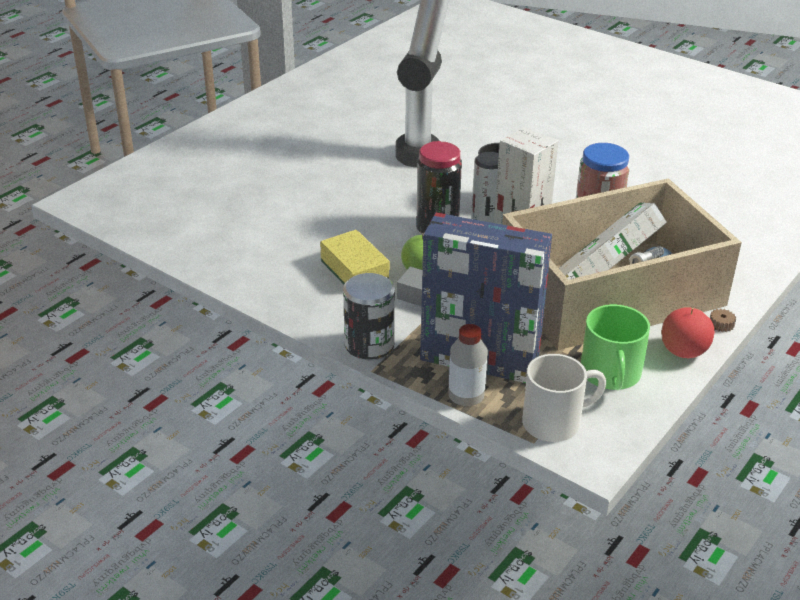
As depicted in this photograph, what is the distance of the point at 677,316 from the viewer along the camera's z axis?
5.381 feet

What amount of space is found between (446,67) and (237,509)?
3.383 feet

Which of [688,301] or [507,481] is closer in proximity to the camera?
[688,301]

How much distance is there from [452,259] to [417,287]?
22.1cm

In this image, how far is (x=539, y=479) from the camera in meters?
1.501

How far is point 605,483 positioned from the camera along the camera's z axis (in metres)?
1.464

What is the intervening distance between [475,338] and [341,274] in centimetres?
35.2

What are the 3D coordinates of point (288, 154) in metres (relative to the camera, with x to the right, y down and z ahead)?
(-0.211, -0.275, 2.137)

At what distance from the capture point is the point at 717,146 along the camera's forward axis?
2.176 m

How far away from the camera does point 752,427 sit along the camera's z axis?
8.130 ft

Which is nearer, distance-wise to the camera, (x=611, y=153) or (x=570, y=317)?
(x=570, y=317)

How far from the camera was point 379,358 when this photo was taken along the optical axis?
1.653 metres

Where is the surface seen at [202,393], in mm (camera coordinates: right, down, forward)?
(-445, 211, 2551)

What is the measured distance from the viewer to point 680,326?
1628 millimetres

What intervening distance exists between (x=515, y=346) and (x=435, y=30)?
652mm

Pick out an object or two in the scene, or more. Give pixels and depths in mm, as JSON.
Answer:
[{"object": "can", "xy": [369, 316], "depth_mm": 1602}, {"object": "jar", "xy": [437, 182], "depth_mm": 1840}]

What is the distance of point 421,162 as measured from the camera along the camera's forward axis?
1.846 metres
